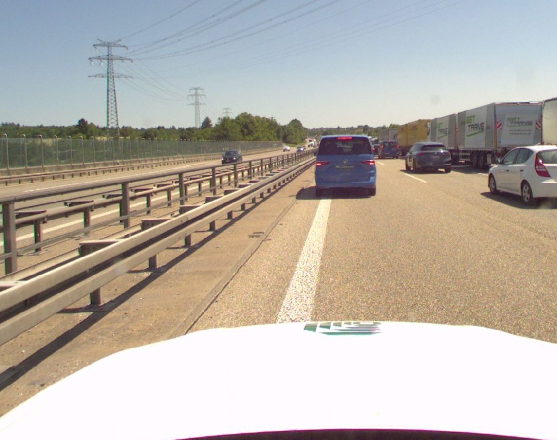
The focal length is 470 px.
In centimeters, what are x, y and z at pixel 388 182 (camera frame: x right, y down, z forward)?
(465, -152, 1926)

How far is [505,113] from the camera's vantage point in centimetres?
2295

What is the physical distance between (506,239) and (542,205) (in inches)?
183

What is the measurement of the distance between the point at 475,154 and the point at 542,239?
21.8 meters

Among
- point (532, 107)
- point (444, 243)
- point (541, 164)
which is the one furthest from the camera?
point (532, 107)

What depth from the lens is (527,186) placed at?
36.2 ft

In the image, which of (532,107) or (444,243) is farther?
(532,107)

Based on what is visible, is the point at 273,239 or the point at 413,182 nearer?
the point at 273,239

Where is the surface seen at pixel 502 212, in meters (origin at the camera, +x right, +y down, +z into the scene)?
(5.02, -0.13, 10.11)

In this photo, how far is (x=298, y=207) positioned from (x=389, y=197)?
315cm

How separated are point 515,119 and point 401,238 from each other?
63.4ft

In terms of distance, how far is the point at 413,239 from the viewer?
297 inches

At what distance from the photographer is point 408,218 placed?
961cm

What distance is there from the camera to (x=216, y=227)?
876cm

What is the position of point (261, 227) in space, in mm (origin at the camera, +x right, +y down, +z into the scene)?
(-249, 107, 8844)

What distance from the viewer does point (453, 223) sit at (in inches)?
348

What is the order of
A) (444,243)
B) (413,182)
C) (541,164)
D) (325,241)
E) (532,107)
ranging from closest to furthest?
(444,243), (325,241), (541,164), (413,182), (532,107)

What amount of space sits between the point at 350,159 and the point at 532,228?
20.6 ft

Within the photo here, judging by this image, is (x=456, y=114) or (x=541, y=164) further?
(x=456, y=114)

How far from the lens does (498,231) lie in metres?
7.93

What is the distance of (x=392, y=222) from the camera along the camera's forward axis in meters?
9.16

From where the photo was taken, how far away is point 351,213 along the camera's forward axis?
422 inches

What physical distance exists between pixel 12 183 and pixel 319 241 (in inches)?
1378
